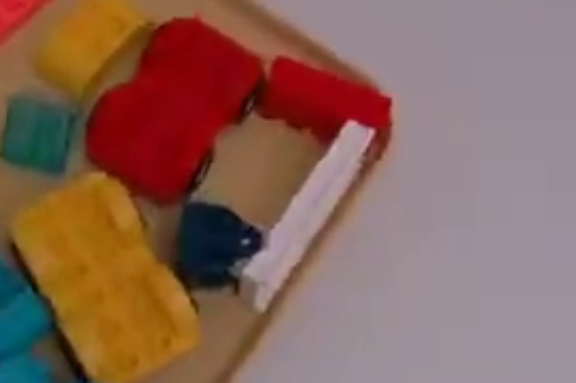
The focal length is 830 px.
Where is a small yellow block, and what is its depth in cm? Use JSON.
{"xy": [87, 39], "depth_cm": 42.7}
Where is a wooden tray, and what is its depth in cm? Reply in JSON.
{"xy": [253, 170], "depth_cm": 43.2}
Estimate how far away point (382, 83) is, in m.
0.464
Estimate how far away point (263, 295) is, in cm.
39.2
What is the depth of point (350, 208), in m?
0.429
